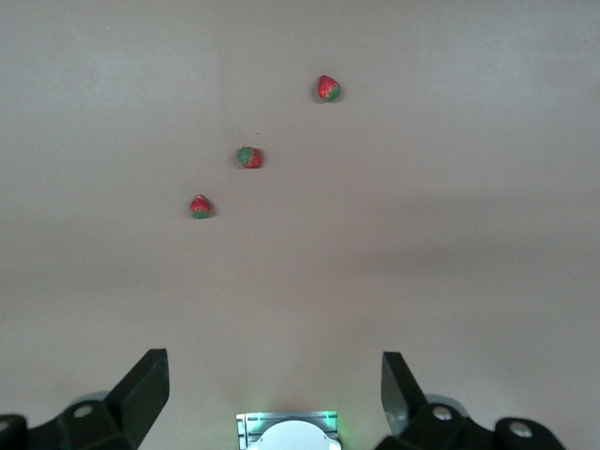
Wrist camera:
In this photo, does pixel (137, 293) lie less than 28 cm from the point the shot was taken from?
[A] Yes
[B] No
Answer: [B]
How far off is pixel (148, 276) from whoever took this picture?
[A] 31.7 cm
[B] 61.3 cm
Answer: [B]
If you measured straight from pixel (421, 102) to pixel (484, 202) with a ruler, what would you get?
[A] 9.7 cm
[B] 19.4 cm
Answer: [B]
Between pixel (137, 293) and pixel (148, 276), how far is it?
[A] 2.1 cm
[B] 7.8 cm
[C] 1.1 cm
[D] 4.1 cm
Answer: [D]
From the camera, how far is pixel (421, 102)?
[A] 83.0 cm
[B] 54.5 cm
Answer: [B]
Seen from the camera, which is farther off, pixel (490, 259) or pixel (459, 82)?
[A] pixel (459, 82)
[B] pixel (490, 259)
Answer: [B]
